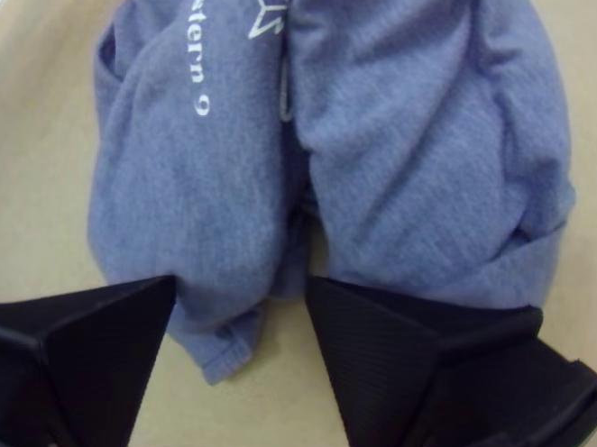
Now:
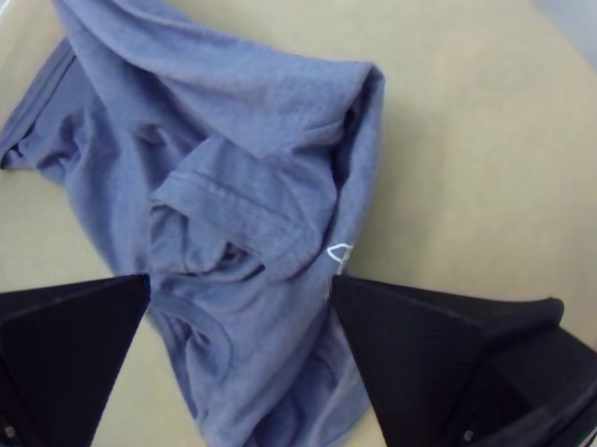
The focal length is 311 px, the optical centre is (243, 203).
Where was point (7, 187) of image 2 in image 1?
[27, 110]
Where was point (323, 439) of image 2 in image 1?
out of view
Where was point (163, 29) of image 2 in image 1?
out of view
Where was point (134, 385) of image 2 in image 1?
[159, 419]
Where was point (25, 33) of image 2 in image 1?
out of view
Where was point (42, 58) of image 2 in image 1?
out of view
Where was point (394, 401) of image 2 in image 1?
on the gripper
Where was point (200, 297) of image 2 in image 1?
hidden
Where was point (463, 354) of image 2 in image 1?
on the gripper
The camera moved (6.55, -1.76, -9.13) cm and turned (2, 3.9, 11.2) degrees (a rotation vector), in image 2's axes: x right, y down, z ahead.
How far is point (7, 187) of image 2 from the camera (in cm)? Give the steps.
Same point in image 1: (27, 110)
Lens distortion: too large to triangulate
Depth ≈ 31.4 cm
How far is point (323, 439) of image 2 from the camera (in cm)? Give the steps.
Same point in image 1: out of view, so can't triangulate
Depth ≈ 16.4 cm
